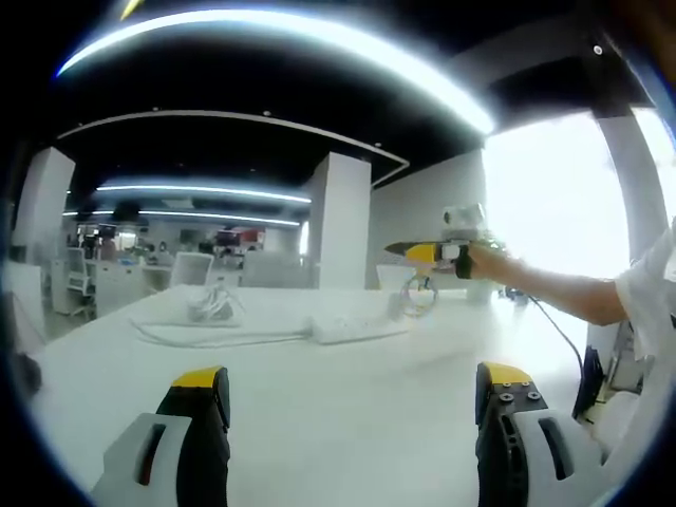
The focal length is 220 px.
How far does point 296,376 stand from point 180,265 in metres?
1.67

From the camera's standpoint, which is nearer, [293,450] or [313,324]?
[293,450]

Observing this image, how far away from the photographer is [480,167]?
2280 millimetres

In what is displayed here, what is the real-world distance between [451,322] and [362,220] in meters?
2.92

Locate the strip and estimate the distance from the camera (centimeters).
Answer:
(359, 329), 37.3 centimeters

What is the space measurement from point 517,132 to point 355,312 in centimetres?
284.6

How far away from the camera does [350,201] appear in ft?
10.54

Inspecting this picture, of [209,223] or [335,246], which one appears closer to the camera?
[335,246]

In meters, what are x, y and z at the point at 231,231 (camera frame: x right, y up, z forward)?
(-2.667, 0.779, 4.608)

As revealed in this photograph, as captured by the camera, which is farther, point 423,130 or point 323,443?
point 423,130

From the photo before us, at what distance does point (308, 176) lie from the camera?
3.93m

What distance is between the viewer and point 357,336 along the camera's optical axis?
0.36m

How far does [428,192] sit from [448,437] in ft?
11.44

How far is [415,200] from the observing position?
135.18 inches

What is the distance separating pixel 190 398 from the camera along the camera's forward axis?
65 mm

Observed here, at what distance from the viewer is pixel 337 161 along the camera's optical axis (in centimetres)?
309.9

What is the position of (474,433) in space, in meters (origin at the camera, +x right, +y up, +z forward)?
(0.099, -0.130, 0.115)

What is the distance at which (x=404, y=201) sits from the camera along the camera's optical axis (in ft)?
12.10
